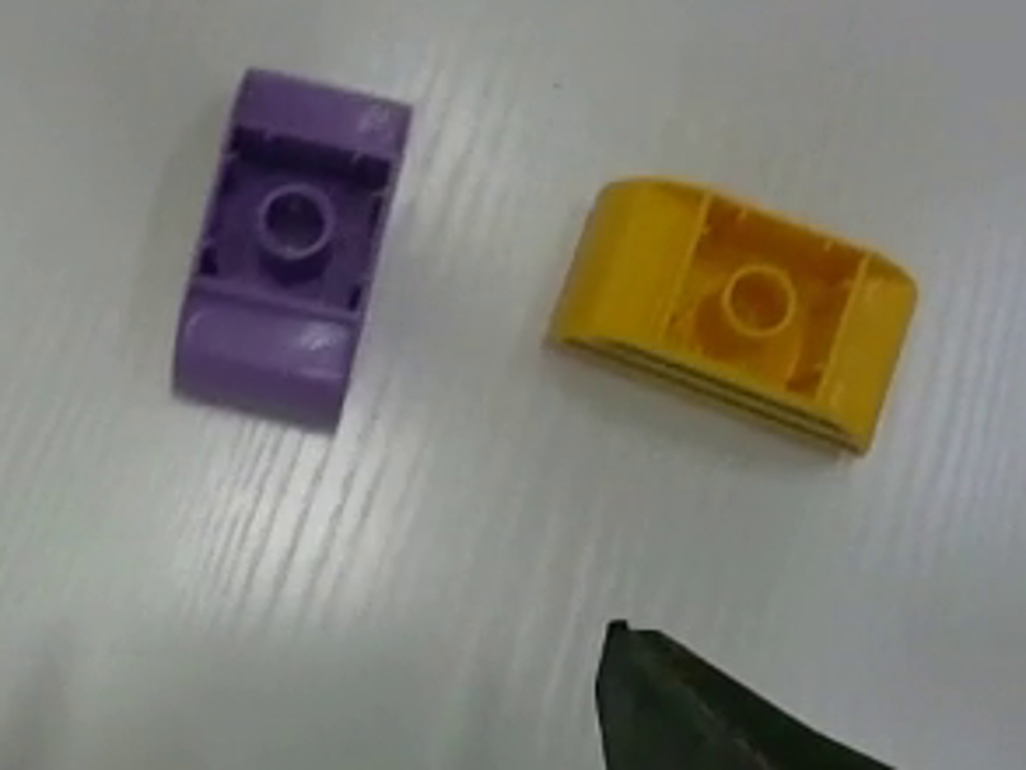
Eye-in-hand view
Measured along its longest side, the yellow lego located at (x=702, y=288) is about 6.0 centimetres.
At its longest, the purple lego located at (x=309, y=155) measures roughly 6.0 centimetres.
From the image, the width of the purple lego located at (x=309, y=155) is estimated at 3.1 centimetres.
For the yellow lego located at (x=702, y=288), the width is 3.4 centimetres.
